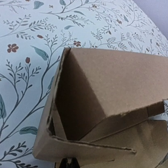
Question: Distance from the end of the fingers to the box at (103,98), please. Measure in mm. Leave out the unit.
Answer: 59

